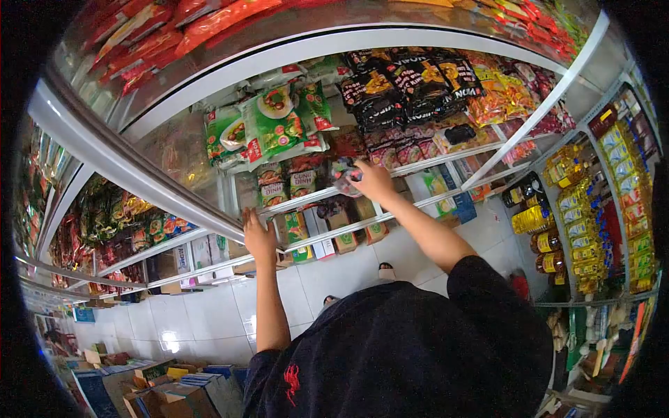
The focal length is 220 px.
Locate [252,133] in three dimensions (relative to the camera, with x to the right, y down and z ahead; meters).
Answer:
(-0.178, -0.156, 0.386)

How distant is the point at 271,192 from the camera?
809 mm

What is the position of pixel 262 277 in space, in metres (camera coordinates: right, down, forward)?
(-0.168, 0.143, 0.422)

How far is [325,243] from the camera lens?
3.433 feet

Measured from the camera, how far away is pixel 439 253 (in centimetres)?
35.1

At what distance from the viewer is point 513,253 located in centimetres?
125.6

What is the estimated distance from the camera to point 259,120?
0.381 meters

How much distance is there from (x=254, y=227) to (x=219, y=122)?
25.8cm

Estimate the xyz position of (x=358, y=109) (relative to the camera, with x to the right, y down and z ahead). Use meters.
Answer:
(0.040, -0.237, 0.460)

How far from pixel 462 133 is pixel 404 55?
28.1cm

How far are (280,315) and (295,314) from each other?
0.984m

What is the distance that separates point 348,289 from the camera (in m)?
1.247

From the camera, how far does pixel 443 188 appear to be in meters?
1.138

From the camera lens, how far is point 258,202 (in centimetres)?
83.1

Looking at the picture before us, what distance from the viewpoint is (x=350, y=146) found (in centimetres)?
82.3

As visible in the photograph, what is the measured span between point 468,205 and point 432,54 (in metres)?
0.936
